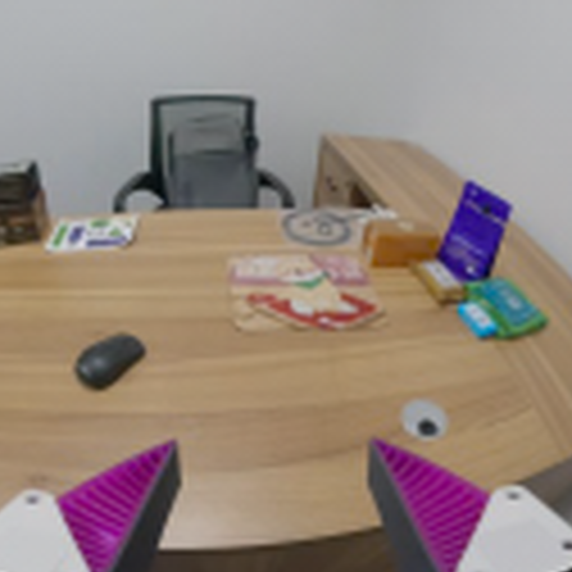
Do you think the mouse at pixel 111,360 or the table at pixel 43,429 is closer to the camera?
table
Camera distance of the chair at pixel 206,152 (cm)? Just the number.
139.8
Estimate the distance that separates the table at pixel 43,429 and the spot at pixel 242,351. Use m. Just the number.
0.301
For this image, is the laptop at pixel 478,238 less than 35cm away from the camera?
No.
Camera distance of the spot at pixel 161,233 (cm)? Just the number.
81.3
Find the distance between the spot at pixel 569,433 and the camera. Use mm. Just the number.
484
